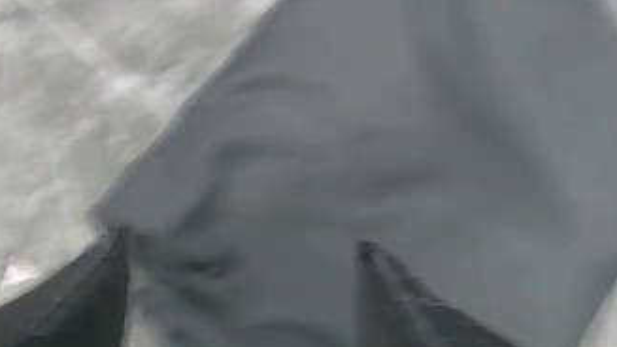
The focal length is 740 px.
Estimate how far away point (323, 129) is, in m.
0.33
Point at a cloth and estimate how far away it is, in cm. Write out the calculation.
Position in the image: (440, 104)
Edge pixels: (245, 39), (576, 343)
Apparent size = √((576 − 245)² + (343 − 39)²) = 449 px
Actual size ≈ 19.3 cm
Distance = focal length × actual size ÷ apparent size = 740 × 19.3 ÷ 449 = 31.8 cm
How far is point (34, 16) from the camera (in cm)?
31.2
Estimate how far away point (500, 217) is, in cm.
31.1
